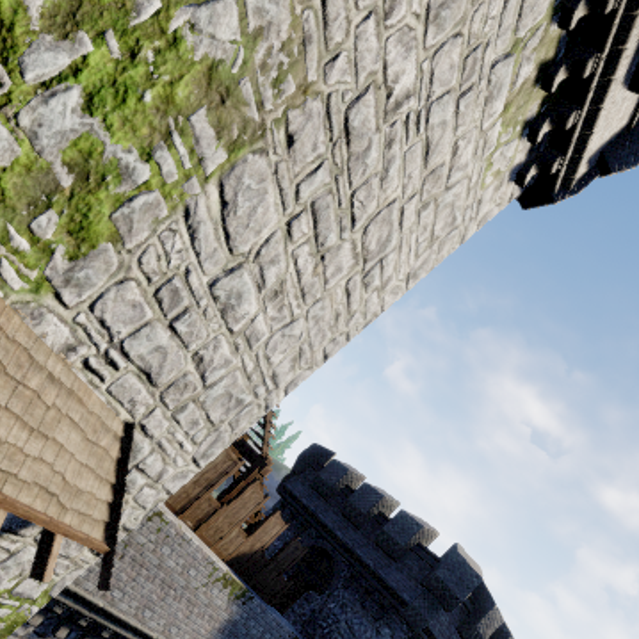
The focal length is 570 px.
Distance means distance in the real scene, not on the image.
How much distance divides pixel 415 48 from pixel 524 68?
2.88 metres

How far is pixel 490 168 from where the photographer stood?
1019 centimetres

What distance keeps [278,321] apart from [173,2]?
4.55 m

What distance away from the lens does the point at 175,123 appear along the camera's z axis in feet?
16.5

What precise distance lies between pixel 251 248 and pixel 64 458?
3.18 m

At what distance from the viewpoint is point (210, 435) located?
882 centimetres

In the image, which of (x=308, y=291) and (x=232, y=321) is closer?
(x=232, y=321)

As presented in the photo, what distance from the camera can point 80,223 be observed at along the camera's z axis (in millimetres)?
4879

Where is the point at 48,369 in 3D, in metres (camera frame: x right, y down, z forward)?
(-2.70, 0.50, 5.42)

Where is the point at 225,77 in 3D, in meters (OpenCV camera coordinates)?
(-0.85, -2.10, 5.12)

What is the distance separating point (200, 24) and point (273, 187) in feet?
6.68

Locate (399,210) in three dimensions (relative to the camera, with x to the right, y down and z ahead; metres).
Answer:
(1.15, -1.59, 8.82)

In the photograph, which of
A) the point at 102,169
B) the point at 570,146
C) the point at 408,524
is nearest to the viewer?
the point at 102,169

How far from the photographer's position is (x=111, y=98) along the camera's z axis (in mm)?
4450

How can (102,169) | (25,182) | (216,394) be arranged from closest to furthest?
(25,182) → (102,169) → (216,394)

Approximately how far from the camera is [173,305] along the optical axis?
6.38 m

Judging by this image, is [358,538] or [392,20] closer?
[392,20]

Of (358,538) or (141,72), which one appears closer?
(141,72)

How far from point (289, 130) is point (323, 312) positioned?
348 cm

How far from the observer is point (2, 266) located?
455 cm

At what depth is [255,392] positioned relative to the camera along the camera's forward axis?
9.02 metres

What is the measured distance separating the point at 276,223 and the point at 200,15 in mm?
2607

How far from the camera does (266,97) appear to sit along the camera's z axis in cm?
560
